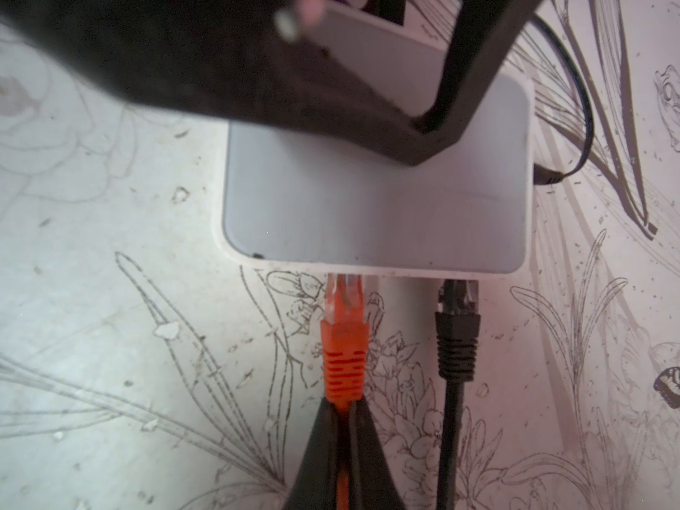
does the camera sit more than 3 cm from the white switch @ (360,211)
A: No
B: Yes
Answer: B
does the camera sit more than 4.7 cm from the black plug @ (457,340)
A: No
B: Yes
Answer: B
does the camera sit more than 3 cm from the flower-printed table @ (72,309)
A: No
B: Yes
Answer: B
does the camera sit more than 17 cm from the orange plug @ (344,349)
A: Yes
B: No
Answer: B
